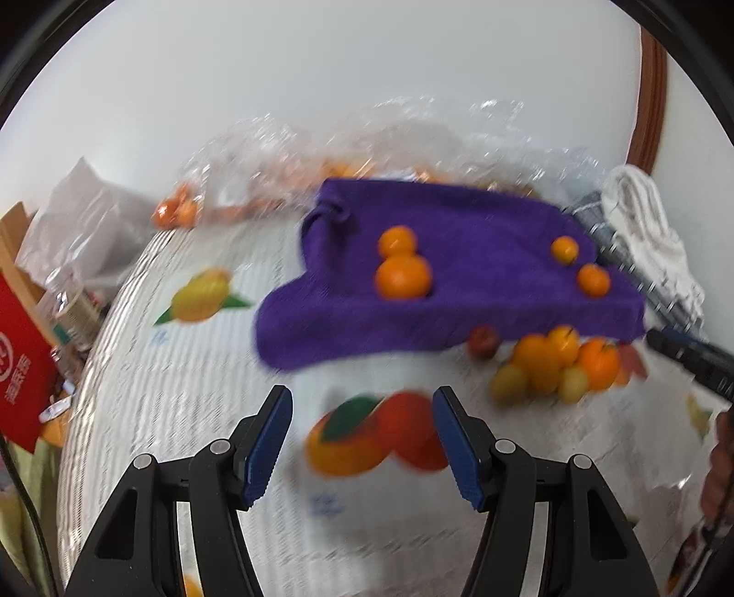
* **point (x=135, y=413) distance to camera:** 0.14 meters
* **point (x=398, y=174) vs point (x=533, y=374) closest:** point (x=533, y=374)
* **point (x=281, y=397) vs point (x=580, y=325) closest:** point (x=281, y=397)
